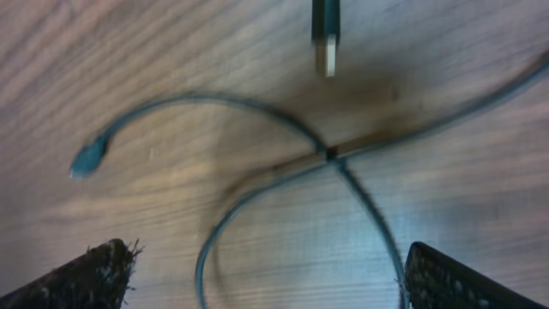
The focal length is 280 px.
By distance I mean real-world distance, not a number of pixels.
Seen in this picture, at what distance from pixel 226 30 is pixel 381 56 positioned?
0.073 m

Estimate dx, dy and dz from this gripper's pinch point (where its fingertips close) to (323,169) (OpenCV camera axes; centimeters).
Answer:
(2.7, -2.6, 4.8)

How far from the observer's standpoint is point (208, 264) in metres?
0.181

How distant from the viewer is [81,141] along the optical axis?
17.6cm

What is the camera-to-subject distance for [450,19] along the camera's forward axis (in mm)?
111

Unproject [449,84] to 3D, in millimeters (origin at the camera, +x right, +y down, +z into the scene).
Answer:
(76, -29, 118)

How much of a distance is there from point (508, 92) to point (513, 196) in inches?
1.87

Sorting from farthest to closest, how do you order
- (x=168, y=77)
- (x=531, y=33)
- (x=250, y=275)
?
(x=250, y=275), (x=168, y=77), (x=531, y=33)

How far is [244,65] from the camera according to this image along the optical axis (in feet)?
0.449

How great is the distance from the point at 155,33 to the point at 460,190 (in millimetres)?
169

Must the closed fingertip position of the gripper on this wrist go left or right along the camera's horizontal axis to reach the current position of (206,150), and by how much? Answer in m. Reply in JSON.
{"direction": "left", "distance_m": 0.037}

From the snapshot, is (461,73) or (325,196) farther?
(325,196)

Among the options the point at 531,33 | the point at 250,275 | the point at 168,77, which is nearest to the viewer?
the point at 531,33

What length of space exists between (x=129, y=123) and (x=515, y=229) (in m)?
0.208

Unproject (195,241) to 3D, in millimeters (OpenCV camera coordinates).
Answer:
(-49, 57, 178)

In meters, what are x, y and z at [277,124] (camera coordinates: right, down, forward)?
(0.003, -0.014, 0.142)

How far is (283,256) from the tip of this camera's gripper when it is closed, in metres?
0.075

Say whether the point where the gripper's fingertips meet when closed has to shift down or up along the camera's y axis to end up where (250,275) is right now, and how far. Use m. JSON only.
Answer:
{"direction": "down", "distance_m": 0.042}

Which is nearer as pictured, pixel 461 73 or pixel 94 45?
pixel 461 73

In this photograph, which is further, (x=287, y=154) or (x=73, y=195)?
(x=73, y=195)

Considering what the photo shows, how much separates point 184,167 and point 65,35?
0.329 ft

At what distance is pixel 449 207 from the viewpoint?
133mm

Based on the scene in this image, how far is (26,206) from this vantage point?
0.683 ft

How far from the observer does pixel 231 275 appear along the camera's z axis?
7.06 inches

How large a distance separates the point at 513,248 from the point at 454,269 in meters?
0.090

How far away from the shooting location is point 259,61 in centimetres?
13.5

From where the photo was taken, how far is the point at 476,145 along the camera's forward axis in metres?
0.123
